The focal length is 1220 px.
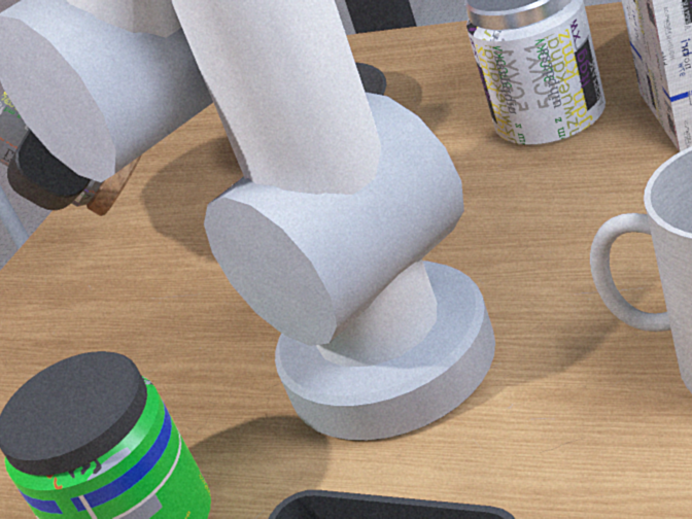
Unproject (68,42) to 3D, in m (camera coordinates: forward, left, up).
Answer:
(0.581, 0.133, 0.103)

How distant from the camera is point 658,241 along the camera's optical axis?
59.1cm

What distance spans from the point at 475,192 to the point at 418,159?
222 millimetres

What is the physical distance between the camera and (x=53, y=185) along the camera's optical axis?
0.751 meters

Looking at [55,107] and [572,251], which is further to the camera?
[572,251]

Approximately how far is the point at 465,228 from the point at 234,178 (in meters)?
0.241

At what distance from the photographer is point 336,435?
0.695 meters

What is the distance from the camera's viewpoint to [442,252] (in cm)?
81.8

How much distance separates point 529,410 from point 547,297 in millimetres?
98

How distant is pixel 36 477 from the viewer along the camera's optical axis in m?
0.617

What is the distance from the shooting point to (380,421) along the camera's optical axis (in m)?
0.676

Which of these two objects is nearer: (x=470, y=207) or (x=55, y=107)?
(x=55, y=107)

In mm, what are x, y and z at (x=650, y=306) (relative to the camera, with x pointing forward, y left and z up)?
(709, -178, -27)

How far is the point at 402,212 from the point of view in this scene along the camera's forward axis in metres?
0.642

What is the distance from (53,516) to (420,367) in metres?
0.211

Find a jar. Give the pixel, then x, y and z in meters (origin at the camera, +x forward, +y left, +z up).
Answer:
(98, 445), at (0.608, 0.124, -0.093)

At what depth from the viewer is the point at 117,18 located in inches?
23.21

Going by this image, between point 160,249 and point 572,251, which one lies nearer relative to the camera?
point 572,251
